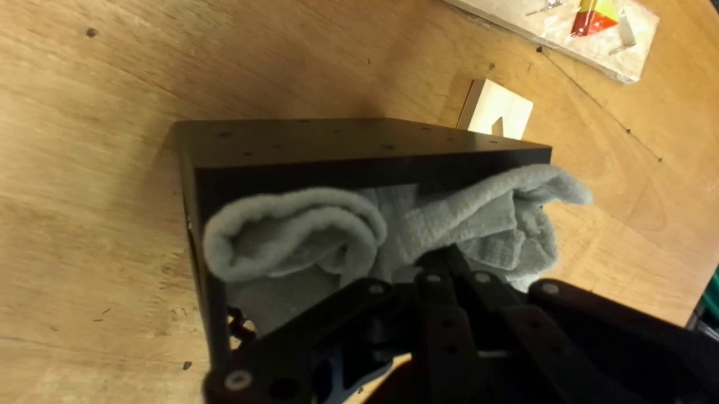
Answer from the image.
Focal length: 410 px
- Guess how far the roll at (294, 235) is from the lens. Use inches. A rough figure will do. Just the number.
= 5
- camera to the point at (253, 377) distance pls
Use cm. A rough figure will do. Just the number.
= 9
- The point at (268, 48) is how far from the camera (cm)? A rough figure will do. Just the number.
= 23
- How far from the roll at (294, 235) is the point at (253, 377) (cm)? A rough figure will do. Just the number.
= 4
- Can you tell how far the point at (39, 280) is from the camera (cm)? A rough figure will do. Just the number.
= 22
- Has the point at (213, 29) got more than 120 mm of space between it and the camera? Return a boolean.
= true
